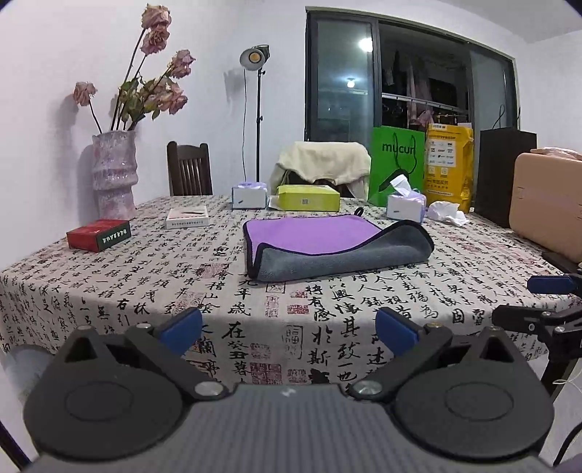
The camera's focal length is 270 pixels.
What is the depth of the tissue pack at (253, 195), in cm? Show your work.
True size: about 10.0 cm
Opposite edges: (231, 196), (267, 195)
Apparent size = sqrt((267 - 231)^2 + (196 - 195)^2) = 36 px
Depth = focal length * true size / apparent size = 270 * 10.0 / 36 = 75.0 cm
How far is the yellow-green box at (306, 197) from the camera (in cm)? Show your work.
True size: about 17.0 cm
Opposite edges: (278, 197), (339, 198)
Apparent size = sqrt((339 - 278)^2 + (198 - 197)^2) = 61 px
Depth = focal length * true size / apparent size = 270 * 17.0 / 61 = 75.2 cm
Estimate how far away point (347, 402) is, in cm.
5.4
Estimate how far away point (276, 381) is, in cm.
27.7
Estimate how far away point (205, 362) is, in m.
0.28
